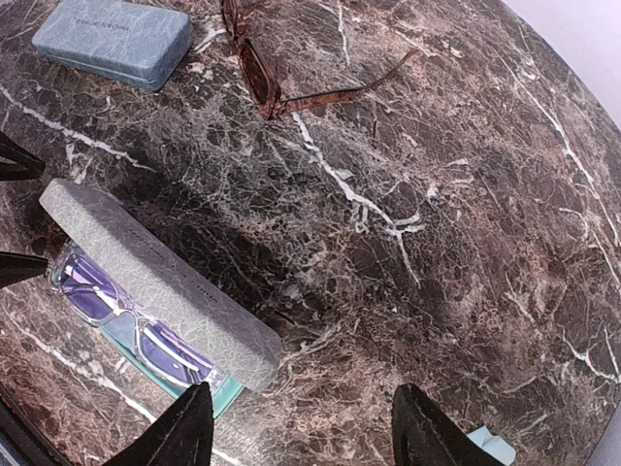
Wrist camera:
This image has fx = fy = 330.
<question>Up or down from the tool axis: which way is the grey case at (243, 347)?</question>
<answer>The gripper should go down.</answer>
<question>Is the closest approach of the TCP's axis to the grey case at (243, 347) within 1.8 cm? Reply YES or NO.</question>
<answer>NO</answer>
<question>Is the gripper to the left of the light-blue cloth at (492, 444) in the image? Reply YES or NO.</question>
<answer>YES</answer>
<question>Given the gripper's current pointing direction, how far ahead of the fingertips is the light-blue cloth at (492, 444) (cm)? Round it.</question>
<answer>Something like 6 cm.</answer>
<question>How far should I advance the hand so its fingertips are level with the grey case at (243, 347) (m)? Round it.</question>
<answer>Something like 0.05 m.</answer>
